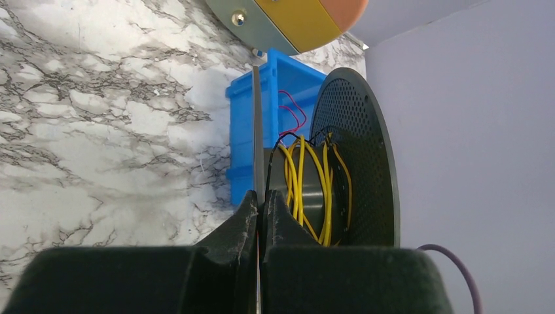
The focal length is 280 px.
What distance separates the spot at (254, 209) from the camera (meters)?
0.112
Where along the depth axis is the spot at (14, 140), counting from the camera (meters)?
0.277
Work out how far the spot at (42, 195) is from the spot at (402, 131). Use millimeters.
825
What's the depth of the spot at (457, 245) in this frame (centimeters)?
71.3
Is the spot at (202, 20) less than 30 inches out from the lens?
Yes.
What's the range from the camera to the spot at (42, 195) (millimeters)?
288
